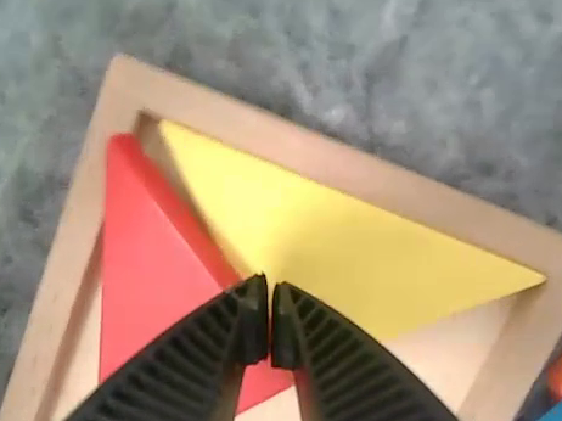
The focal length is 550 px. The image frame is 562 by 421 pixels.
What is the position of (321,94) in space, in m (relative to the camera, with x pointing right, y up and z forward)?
(0.010, 0.029, 0.135)

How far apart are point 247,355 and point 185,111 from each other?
0.190 ft

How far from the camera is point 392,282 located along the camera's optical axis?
13.5cm

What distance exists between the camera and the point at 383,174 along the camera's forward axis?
13.0 centimetres

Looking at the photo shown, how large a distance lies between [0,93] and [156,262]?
6.0cm

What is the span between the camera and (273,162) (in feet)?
0.431

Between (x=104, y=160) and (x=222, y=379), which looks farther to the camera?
(x=104, y=160)

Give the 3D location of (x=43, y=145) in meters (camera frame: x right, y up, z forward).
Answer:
(-0.061, 0.017, 0.145)

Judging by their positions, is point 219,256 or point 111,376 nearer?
point 111,376

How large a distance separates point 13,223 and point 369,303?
9.6cm

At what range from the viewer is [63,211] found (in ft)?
0.463

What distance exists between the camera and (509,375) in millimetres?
139

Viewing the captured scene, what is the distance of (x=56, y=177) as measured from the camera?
0.146 meters

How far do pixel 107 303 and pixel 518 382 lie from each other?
0.105 m

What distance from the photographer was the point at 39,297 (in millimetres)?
147

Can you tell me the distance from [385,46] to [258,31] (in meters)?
0.031

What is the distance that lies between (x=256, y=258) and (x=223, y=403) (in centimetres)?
4.7

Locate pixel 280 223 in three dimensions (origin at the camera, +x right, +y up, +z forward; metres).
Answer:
(0.000, -0.003, 0.135)

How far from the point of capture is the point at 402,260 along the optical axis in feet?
0.437

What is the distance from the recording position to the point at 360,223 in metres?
0.132

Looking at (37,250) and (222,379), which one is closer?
(222,379)
